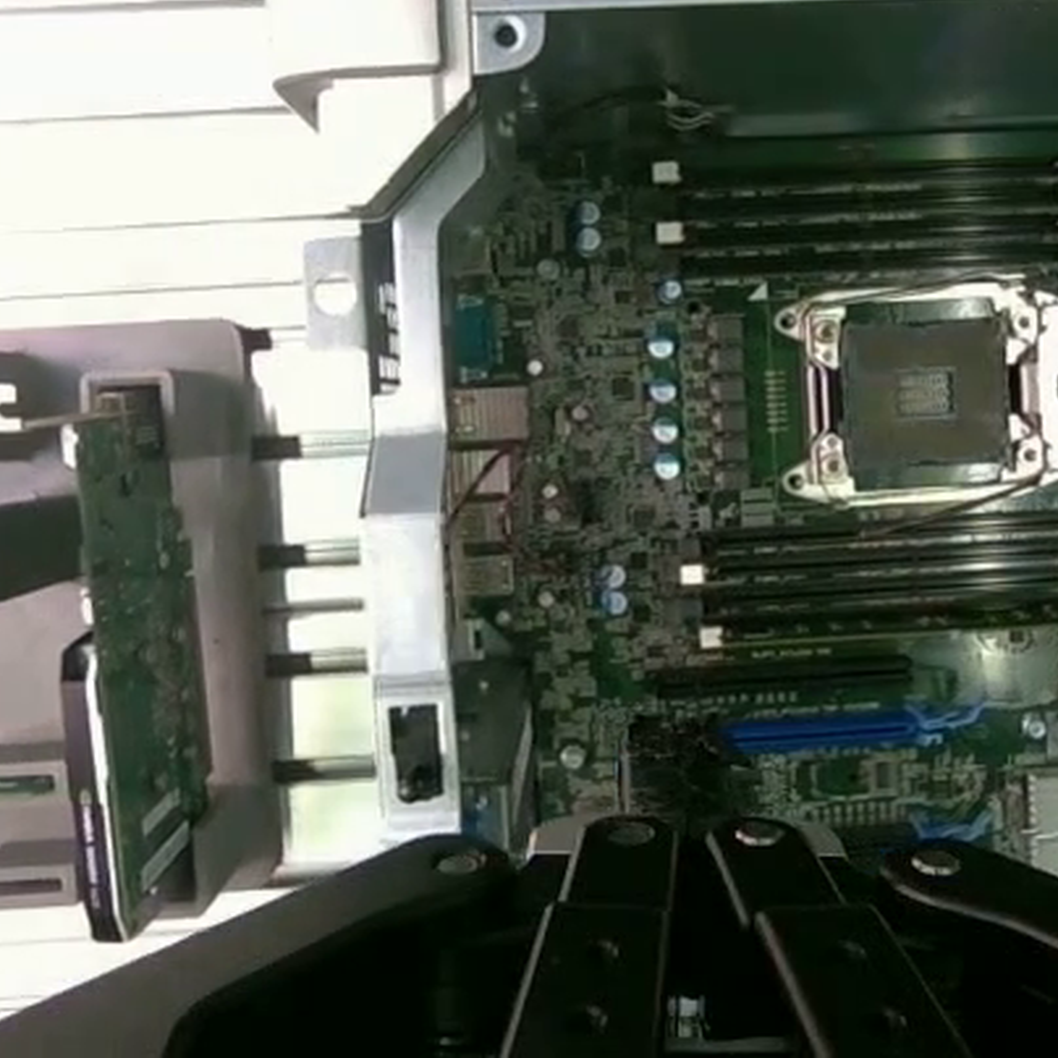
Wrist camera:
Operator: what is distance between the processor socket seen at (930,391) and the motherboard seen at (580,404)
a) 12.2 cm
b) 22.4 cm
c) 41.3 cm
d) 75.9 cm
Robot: a) 12.2 cm
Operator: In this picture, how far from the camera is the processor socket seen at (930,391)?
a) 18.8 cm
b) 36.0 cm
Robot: b) 36.0 cm
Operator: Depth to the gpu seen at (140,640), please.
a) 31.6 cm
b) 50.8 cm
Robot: a) 31.6 cm
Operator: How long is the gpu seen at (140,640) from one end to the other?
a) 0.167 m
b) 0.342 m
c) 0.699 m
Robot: a) 0.167 m
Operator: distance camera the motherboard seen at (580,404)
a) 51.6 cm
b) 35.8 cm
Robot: b) 35.8 cm
